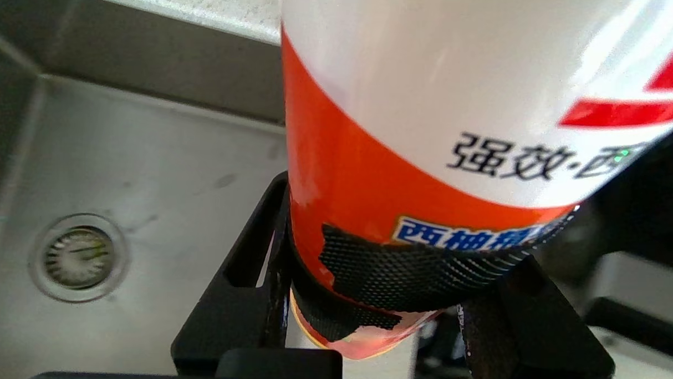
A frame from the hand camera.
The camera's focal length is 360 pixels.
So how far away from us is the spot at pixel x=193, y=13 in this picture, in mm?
358 millimeters
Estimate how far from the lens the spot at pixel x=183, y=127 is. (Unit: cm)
54.6 centimeters
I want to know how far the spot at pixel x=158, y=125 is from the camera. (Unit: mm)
540 millimeters
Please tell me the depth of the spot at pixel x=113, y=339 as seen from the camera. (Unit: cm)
47.8 centimeters
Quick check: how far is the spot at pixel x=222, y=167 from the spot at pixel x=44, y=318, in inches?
11.9 inches
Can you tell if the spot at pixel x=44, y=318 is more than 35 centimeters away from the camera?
yes
